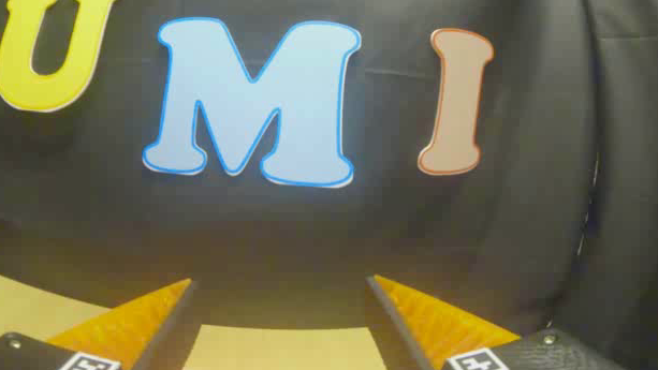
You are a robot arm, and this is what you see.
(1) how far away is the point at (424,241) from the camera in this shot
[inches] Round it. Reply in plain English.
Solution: 26 in, roughly.
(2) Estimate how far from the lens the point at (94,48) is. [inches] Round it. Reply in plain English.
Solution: I'd say 19 in.
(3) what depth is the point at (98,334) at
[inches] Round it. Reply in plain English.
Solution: It's roughly 3 in from the lens.
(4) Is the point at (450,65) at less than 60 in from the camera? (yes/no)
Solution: yes
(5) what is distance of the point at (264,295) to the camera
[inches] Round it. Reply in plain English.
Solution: Estimated at 25 in.
